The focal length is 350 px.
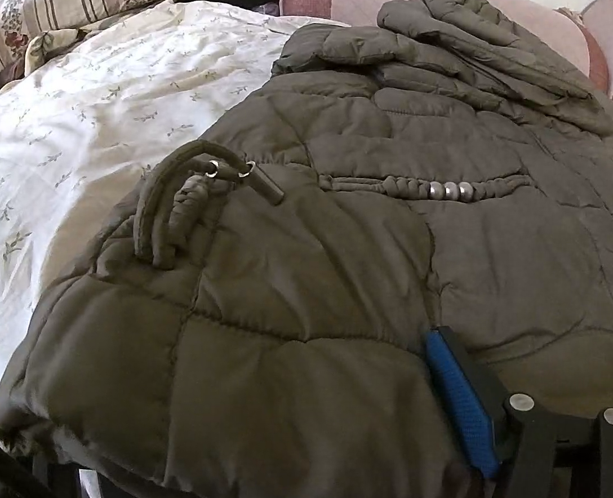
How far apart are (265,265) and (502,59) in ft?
1.02

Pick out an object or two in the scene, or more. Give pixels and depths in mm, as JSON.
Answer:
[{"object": "large olive-grey quilted jacket", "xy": [440, 214], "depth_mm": 154}, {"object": "white floral sheet", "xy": [46, 158], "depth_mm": 211}]

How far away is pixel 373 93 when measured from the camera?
0.855 ft

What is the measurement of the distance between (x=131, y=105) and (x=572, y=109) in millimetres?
453

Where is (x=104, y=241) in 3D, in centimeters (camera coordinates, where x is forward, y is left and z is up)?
(9.0, 5.9, 0.2)

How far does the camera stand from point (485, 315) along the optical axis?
0.11 meters

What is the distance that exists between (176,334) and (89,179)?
0.432 feet

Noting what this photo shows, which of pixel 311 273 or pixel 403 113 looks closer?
pixel 311 273

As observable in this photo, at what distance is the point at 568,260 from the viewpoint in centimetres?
12.4

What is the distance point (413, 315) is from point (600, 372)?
0.08m

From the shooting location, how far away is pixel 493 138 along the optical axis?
0.718 ft

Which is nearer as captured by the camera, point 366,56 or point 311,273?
point 311,273

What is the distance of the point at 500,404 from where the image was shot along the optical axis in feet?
0.22

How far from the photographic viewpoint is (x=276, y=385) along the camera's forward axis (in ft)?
0.25

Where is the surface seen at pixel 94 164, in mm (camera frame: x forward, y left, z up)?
(181, 131, 51)

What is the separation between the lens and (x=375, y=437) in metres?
0.07

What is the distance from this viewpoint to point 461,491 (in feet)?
0.21

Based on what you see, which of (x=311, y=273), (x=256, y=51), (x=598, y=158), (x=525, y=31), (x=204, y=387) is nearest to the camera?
(x=204, y=387)
